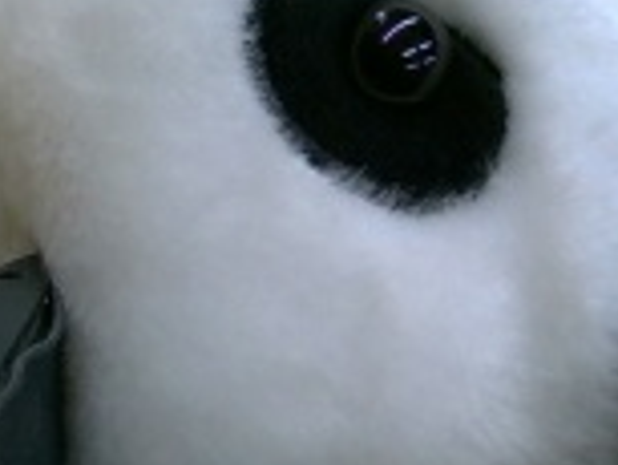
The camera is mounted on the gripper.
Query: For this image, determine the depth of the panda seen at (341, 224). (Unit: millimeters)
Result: The depth is 92 mm.
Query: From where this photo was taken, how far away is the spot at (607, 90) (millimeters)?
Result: The depth is 92 mm.
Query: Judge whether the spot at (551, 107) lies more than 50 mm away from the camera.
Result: Yes.
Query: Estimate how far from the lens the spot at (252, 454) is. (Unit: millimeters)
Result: About 93 mm from the camera.
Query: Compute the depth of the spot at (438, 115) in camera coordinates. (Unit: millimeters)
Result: It's about 95 mm away.
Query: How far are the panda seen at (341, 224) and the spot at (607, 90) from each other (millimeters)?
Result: Somewhere around 30 mm.
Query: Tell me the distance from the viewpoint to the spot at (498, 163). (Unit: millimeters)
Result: Somewhere near 94 mm.
